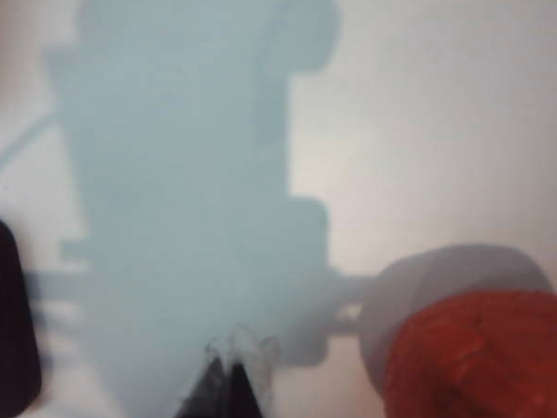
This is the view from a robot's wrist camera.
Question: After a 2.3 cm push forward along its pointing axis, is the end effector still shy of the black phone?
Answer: yes

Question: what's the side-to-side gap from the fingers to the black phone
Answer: 8.8 cm left

